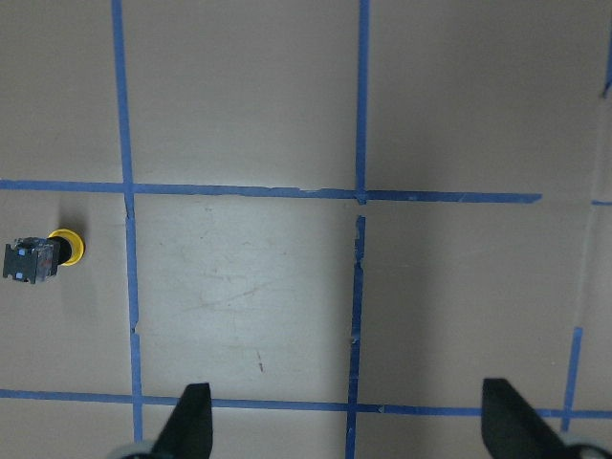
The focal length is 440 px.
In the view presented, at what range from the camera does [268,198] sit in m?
0.46

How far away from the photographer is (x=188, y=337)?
1.597 ft

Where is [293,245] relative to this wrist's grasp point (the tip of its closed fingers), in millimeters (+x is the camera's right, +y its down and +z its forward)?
(-29, -43, 308)

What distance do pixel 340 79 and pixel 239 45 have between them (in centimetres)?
10.5

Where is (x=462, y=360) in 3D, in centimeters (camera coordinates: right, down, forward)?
(16.9, 14.3, 48.9)

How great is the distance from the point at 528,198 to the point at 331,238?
207mm

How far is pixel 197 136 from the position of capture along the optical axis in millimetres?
450

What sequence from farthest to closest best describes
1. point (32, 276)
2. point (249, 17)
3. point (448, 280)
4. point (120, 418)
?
point (120, 418) > point (448, 280) > point (249, 17) > point (32, 276)

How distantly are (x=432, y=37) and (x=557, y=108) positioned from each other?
0.471 ft

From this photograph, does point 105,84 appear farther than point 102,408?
No

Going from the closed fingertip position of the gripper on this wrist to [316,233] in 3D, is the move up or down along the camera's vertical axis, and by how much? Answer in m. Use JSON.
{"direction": "up", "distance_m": 0.055}

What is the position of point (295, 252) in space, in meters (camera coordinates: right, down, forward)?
(-0.014, 0.023, 0.470)

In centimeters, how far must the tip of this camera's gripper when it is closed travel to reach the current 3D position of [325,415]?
37.3

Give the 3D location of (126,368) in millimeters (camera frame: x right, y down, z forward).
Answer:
(-203, 153, 494)

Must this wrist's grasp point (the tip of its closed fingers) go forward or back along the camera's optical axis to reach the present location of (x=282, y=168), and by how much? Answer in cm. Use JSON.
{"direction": "forward", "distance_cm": 29.4}

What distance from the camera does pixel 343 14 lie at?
429 mm

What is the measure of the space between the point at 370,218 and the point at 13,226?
0.38 meters

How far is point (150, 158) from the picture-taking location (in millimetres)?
454

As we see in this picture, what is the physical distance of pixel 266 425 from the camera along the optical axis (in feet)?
1.65

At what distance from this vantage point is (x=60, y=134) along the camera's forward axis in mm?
451

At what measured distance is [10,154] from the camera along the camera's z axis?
455 millimetres

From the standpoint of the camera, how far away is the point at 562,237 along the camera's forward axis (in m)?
0.46

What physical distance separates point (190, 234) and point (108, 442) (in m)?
0.27

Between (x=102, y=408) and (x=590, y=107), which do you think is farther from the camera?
(x=102, y=408)

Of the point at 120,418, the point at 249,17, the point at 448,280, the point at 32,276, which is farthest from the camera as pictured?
the point at 120,418

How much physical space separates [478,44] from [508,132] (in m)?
0.09

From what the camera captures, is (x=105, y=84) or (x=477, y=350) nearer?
(x=105, y=84)
